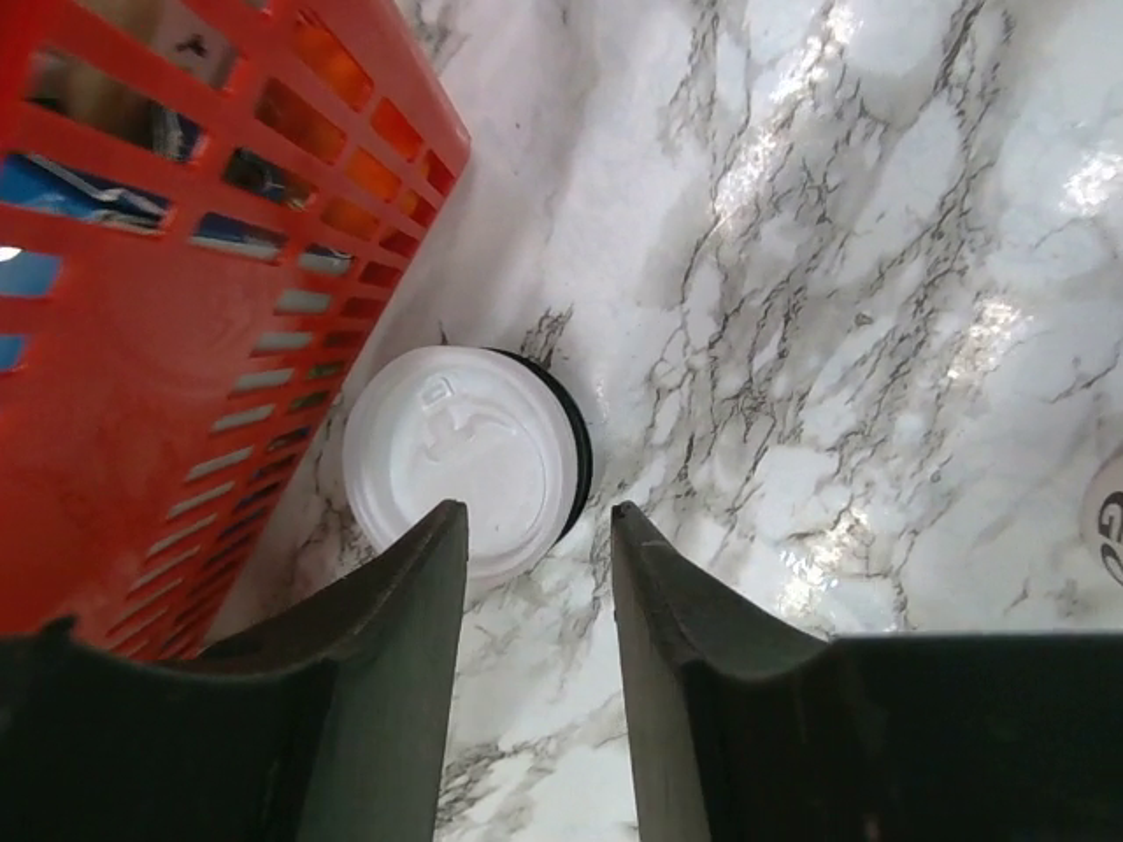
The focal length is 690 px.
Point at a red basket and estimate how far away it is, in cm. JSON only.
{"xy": [150, 456], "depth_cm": 18.0}
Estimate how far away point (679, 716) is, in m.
0.060
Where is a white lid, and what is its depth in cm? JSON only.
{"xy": [453, 421], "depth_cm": 26.8}
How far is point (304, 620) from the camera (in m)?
0.083
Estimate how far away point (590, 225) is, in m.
0.285
